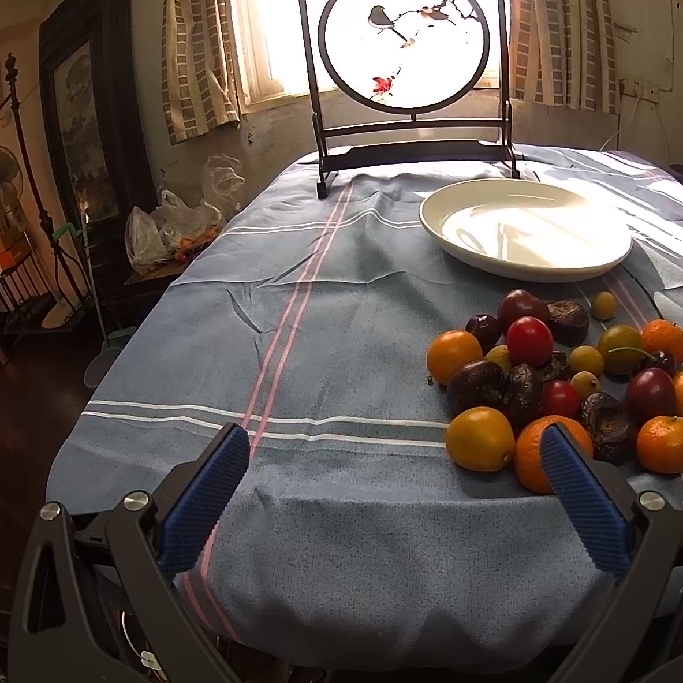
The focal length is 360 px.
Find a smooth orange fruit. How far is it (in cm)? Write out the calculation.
Pixel: (454, 348)
Edges: (428, 370), (473, 335)
Apparent size = √((473 − 428)² + (370 − 335)²) = 57 px
Physical size ≈ 3.8 cm
Depth = focal length × physical size ÷ apparent size = 360 × 3.8 ÷ 57 = 24.0 cm
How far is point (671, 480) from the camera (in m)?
0.15
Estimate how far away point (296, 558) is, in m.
0.15
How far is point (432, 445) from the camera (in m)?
0.21
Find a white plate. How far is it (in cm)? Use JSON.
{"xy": [527, 231], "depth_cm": 40.4}
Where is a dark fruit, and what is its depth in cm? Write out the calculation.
Pixel: (476, 385)
Edges: (447, 391), (503, 382)
Apparent size = √((503 − 447)² + (391 − 382)²) = 57 px
Physical size ≈ 3.5 cm
Depth = focal length × physical size ÷ apparent size = 360 × 3.5 ÷ 57 = 22.1 cm
